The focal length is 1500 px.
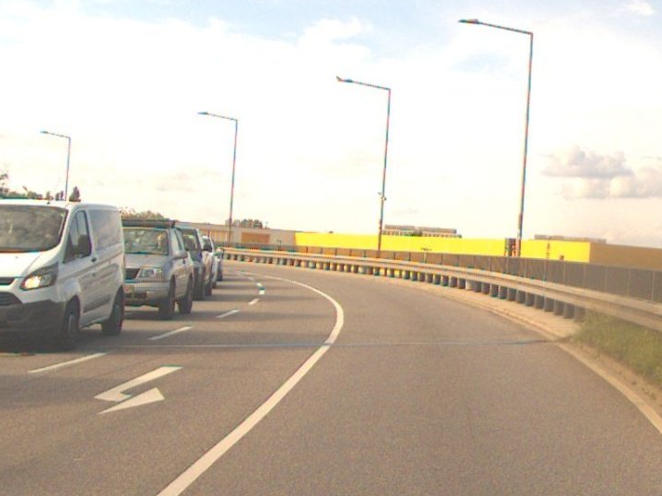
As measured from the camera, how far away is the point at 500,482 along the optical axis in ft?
31.7

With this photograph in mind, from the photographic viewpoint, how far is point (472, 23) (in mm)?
51386

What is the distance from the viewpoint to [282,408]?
1396cm

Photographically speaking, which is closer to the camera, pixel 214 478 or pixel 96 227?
pixel 214 478

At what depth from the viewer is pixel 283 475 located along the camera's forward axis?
9962 mm

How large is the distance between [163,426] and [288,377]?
4.69 metres

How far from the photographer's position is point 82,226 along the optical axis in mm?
21771

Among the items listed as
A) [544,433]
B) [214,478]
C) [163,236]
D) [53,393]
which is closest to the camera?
[214,478]

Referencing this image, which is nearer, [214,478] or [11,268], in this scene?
[214,478]

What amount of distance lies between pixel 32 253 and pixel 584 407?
8845 mm

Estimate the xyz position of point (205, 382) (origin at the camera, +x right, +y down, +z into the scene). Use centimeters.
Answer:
(-135, 138, 1637)

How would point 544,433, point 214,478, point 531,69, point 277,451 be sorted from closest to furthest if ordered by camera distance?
point 214,478 → point 277,451 → point 544,433 → point 531,69

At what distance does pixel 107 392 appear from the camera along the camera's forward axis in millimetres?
15134

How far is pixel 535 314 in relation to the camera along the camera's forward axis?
103 ft

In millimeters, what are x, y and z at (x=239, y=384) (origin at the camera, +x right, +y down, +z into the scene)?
(-985, 1397, 16346)

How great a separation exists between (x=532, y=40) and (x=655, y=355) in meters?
36.2

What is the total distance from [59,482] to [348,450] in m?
2.37

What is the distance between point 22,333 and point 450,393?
6.91 m

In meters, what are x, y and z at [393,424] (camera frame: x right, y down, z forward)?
(0.54, 1.42, 12.74)

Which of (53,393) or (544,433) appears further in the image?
(53,393)

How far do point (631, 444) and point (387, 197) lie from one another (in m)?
61.3

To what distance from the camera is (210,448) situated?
11.3 m

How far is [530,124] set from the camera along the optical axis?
5192 cm
